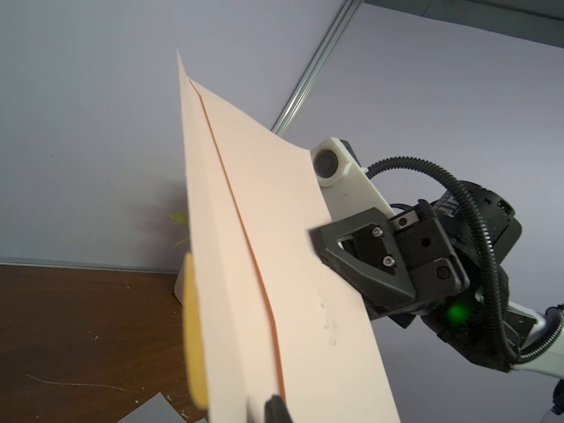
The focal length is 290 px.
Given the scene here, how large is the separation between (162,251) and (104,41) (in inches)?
19.06

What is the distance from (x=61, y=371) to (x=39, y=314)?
112 mm

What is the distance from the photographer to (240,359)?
9.1cm

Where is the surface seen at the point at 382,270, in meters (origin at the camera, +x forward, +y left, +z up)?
(0.200, -0.066, -0.038)

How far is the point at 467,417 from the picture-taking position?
630 mm

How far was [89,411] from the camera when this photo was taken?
0.336 metres

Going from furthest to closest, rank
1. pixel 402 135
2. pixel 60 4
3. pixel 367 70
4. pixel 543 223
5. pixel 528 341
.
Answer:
1. pixel 367 70
2. pixel 402 135
3. pixel 543 223
4. pixel 60 4
5. pixel 528 341

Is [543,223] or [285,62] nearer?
[543,223]

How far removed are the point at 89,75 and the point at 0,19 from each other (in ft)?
0.396

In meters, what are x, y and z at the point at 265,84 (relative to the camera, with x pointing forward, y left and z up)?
(0.816, 0.050, 0.316)

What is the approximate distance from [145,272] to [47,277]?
0.237 meters

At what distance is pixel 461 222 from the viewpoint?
0.748 feet

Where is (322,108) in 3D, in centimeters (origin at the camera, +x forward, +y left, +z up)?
(89.0, -11.3, 27.3)

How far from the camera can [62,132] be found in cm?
47.2

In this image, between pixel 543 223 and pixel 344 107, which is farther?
pixel 344 107

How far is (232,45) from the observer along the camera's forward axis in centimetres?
67.5

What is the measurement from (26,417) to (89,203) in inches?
14.80

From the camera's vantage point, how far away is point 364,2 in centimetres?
90.6

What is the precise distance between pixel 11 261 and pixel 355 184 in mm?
605

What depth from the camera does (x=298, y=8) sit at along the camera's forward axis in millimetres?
787

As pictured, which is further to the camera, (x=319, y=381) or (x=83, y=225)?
(x=83, y=225)

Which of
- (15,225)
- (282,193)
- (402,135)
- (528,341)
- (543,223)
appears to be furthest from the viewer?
(402,135)

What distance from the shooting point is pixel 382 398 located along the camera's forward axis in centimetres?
16.9
